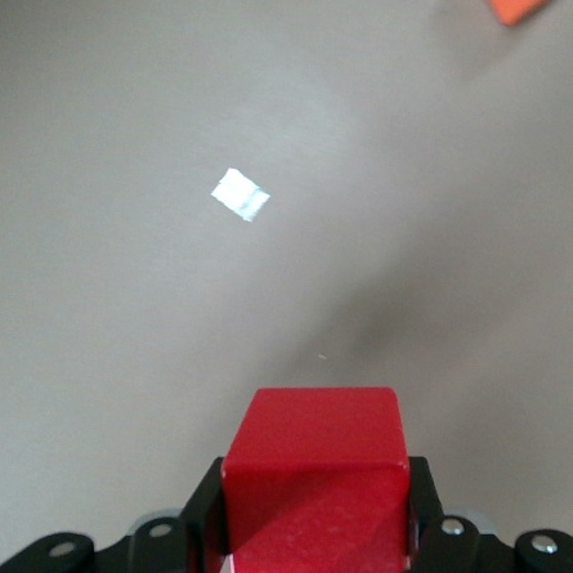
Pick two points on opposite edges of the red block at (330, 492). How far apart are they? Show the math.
Physical size ≈ 4.8 cm
Opposite edges: (224, 492), (407, 492)
Size in the image = 407 − 224 = 183 px
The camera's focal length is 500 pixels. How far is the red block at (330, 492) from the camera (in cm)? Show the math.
Distance = focal length × physical size / size in the image = 500 × 4.8 / 183 = 13.1 cm
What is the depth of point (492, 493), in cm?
40.5
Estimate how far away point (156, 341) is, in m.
0.360
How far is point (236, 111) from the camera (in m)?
0.340
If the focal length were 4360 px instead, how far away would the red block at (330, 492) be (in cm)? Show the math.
Distance = focal length × physical size / size in the image = 4360 × 4.8 / 183 = 114.4 cm
